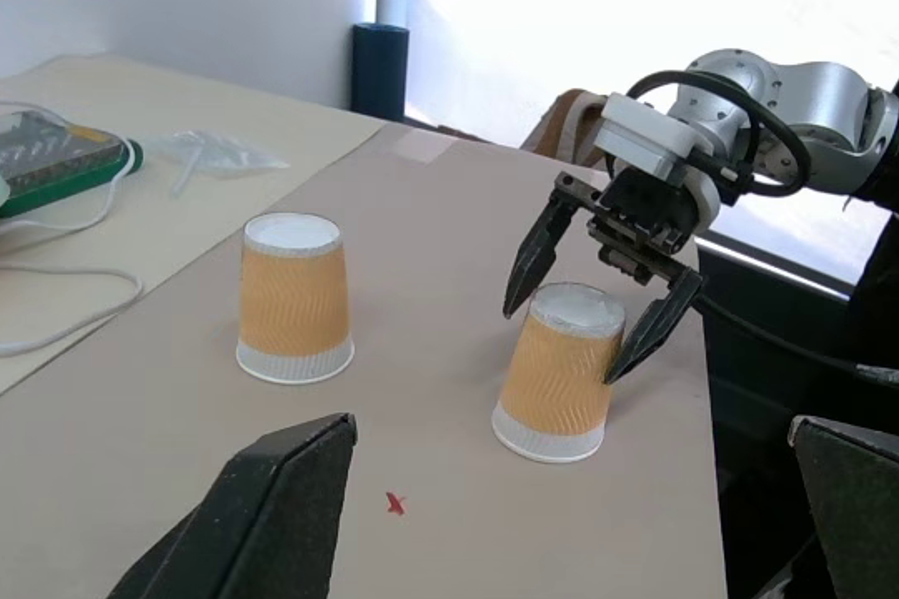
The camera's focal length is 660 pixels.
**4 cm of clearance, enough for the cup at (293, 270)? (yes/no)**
no

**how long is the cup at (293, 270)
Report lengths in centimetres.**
9.8 cm

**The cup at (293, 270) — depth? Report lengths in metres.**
0.356 m

